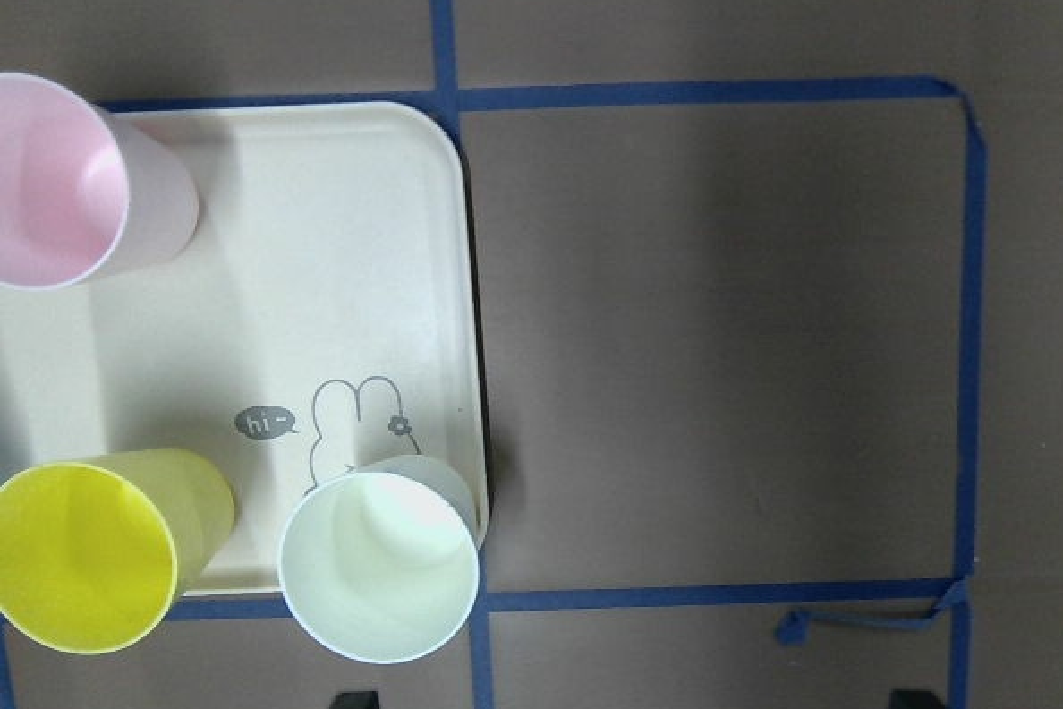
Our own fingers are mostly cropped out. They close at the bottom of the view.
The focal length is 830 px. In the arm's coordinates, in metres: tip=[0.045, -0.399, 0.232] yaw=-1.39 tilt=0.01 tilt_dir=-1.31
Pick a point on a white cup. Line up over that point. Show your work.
White cup: at (380, 575)
Where the gripper would land: (600, 473)
Offset right in the image ≈ -0.103 m
Offset up in the image ≈ -0.041 m
Image right, in the arm's axes = (cos(yaw), sin(yaw)) = (cos(-1.39), sin(-1.39)) = (0.180, -0.984)
Image up, in the arm's axes = (-sin(yaw), cos(yaw)) = (0.984, 0.180)
Move = offset right · image right + offset up · image up = -0.103 · (0.180, -0.984) + (-0.041) · (0.984, 0.180) = (-0.059, 0.094) m
Goal = tip + move = (0.045, -0.399) + (-0.059, 0.094) = (-0.014, -0.305) m
Distance to move = √((-0.059)² + 0.094²) = 0.111 m
Lined up before the move (within 0.02 m)? 0.111 ≥ 0.02, so no
